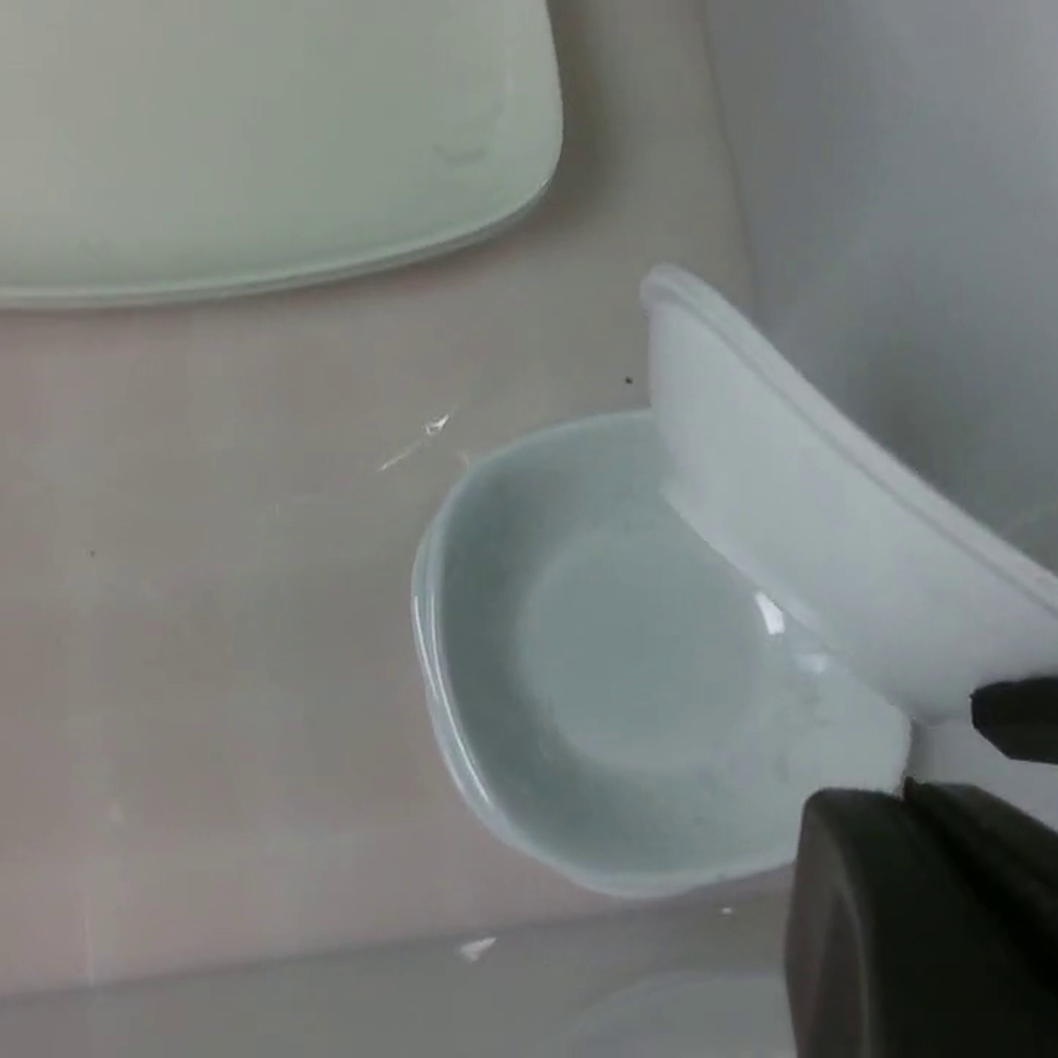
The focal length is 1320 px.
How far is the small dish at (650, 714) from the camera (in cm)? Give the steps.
Actual size ~ 12.8 cm
Opposite edges: (455, 486), (776, 867)
Size in pixels = sqrt((776 - 455)**2 + (867 - 486)**2) = 498 px
Depth = focal length * actual size / size in pixels = 1320 * 12.8 / 498 = 33.9 cm
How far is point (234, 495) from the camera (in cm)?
38.3
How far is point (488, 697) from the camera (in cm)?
34.8
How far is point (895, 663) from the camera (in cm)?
22.9
